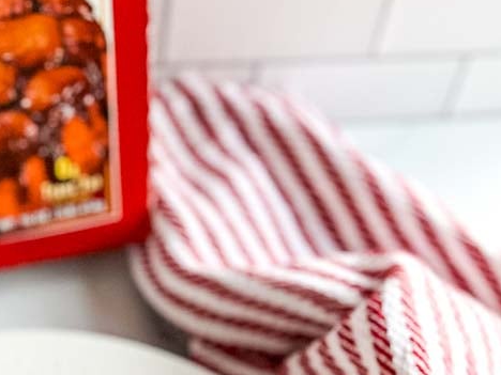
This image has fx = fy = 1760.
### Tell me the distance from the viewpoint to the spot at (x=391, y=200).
1.10 m

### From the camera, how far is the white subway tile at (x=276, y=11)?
1.15 m

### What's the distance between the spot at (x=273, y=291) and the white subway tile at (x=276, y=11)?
0.22 m

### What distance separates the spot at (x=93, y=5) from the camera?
1.00 m

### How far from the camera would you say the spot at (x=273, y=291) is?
1.04 m

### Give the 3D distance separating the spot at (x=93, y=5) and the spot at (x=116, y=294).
0.20 m

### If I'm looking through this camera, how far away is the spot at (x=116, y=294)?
1.13 m

